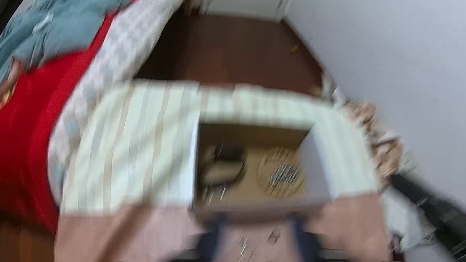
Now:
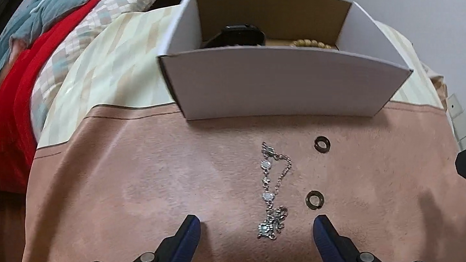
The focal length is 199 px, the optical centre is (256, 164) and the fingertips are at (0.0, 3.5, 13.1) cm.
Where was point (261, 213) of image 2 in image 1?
out of view
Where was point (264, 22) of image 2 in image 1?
[247, 134]
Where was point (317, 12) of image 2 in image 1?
[286, 131]
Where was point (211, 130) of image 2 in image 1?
[209, 224]
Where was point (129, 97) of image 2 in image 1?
[152, 194]
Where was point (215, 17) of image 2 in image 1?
[211, 133]
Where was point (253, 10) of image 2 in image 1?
[240, 130]
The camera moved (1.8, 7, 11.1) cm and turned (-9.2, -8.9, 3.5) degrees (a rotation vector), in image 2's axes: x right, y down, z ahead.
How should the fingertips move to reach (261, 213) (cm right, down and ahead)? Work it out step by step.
Same point in image 1: out of view, so can't triangulate
Estimated depth ≈ 13.2 cm
Right of the camera = (x − centre x) × depth / focal length = (261 − 256) × 13.2 / 199 = 0.3 cm
Down from the camera = (y − centre y) × depth / focal length = (213 − 164) × 13.2 / 199 = 3.3 cm
Offset = (right, down, depth) − fingertips = (0.3, 3.3, 13.2) − (0.0, 3.5, 13.1) = (0.3, -0.2, 0.1) cm
Is that point where the fingertips would close? yes
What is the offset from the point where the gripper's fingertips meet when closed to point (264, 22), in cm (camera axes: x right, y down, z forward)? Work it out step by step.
Same point in image 1: (247, 134)
Lens distortion: too large to triangulate
Estimated depth ≈ 17.8 cm
Right of the camera ≈ 0.9 cm
Down from the camera ≈ -15.6 cm
Offset = (right, down, depth) − fingertips = (0.9, -15.6, 17.8) − (0.0, 3.5, 13.1) = (0.9, -19.1, 4.7) cm
Is that point where the fingertips would close? no
